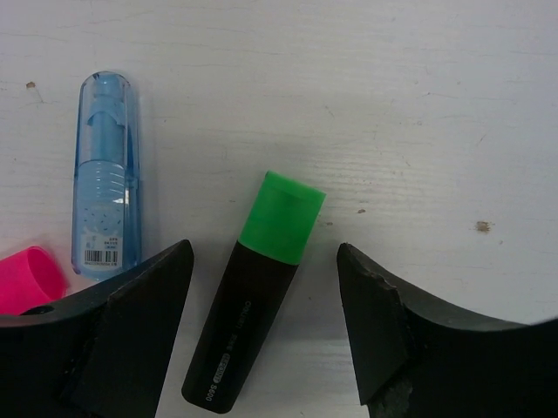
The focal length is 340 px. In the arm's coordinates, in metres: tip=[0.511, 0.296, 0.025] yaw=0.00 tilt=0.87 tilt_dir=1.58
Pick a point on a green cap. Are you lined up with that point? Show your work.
Green cap: at (276, 216)
Going straight down, the gripper lands at: (264, 252)
Offset right in the picture ≈ 0.006 m
Offset up in the picture ≈ 0.016 m
Picture right, in the arm's axes = (cos(yaw), sin(yaw)) = (cos(0.00), sin(0.00)) = (1.000, 0.000)
Picture up, in the arm's axes = (-sin(yaw), cos(yaw)) = (0.000, 1.000)
Move = offset right * picture right + offset up * picture up = 0.006 * (1.000, 0.000) + 0.016 * (0.000, 1.000) = (0.006, 0.016) m
Target = tip + move = (0.511, 0.296) + (0.006, 0.016) = (0.517, 0.312) m
Length of the move = sqrt(0.006^2 + 0.016^2) = 0.017 m
Lined up (within 0.02 m)? 0.017 < 0.02, so yes
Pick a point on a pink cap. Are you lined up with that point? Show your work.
Pink cap: at (30, 276)
Going straight down, the gripper lands at: (264, 252)
Offset right in the picture ≈ -0.092 m
Offset up in the picture ≈ -0.009 m
Picture right, in the arm's axes = (cos(yaw), sin(yaw)) = (cos(0.00), sin(0.00)) = (1.000, 0.000)
Picture up, in the arm's axes = (-sin(yaw), cos(yaw)) = (0.000, 1.000)
Move = offset right * picture right + offset up * picture up = -0.092 * (1.000, 0.000) + (-0.009) * (0.000, 1.000) = (-0.092, -0.009) m
Target = tip + move = (0.511, 0.296) + (-0.092, -0.009) = (0.419, 0.287) m
Length of the move = sqrt((-0.092)^2 + (-0.009)^2) = 0.092 m
Lined up (within 0.02 m)? 0.092 >= 0.02, so no
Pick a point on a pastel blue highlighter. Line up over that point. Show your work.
Pastel blue highlighter: at (106, 173)
Going straight down, the gripper lands at: (264, 252)
Offset right in the picture ≈ -0.062 m
Offset up in the picture ≈ 0.032 m
Picture right, in the arm's axes = (cos(yaw), sin(yaw)) = (cos(0.00), sin(0.00)) = (1.000, 0.000)
Picture up, in the arm's axes = (-sin(yaw), cos(yaw)) = (0.000, 1.000)
Move = offset right * picture right + offset up * picture up = -0.062 * (1.000, 0.000) + 0.032 * (0.000, 1.000) = (-0.062, 0.032) m
Target = tip + move = (0.511, 0.296) + (-0.062, 0.032) = (0.449, 0.328) m
Length of the move = sqrt((-0.062)^2 + 0.032^2) = 0.070 m
Lined up to begin with (within 0.02 m)? 0.070 >= 0.02, so no
